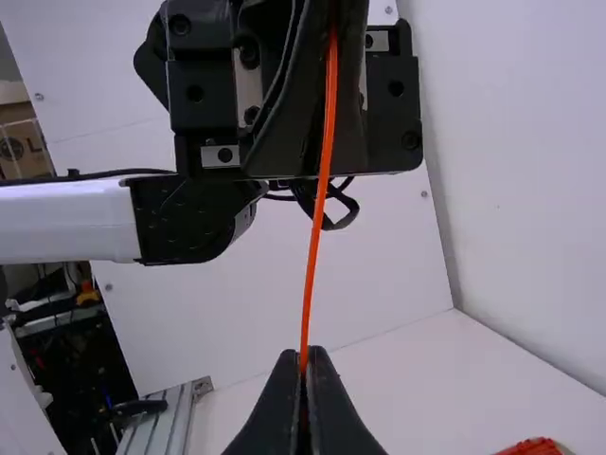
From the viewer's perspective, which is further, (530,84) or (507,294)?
(507,294)

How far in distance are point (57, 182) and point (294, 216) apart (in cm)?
59.1

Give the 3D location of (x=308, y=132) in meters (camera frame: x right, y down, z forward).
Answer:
(0.001, -0.030, 0.111)

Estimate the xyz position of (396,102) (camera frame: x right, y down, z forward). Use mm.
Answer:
(38, -53, 153)

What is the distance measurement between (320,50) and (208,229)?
16.1 cm

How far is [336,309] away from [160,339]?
0.40m

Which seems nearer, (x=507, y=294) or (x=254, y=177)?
(x=254, y=177)

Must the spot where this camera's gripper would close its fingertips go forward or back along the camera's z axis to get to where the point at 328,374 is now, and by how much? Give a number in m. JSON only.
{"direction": "back", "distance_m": 0.019}

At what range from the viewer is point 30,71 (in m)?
0.70

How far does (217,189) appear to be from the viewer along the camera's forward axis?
21.9cm

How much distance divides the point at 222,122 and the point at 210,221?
90 mm

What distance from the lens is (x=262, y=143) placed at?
0.12m

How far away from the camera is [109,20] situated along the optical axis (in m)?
0.71

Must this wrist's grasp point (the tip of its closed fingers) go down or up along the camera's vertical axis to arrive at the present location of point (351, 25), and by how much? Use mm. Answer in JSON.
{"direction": "up", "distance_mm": 79}

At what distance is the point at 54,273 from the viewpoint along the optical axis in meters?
1.62

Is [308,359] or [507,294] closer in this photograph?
[308,359]

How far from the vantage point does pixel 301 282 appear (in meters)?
0.85

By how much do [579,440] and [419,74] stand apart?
74.6 centimetres

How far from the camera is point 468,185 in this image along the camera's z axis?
79.2 cm

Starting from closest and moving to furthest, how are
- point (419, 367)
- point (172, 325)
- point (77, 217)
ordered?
1. point (77, 217)
2. point (419, 367)
3. point (172, 325)

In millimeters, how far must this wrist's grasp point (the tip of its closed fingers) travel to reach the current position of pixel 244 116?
86

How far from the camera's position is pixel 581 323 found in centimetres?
59.9

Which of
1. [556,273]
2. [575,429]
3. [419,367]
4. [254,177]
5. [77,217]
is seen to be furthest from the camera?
[419,367]

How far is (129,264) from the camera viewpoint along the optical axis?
77.0 centimetres

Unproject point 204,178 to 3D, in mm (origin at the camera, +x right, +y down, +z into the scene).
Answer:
(-42, -22, 156)

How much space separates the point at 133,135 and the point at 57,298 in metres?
1.17

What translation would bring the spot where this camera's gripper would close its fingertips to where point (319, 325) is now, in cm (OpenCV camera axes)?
(3.5, 18.4, 77.6)
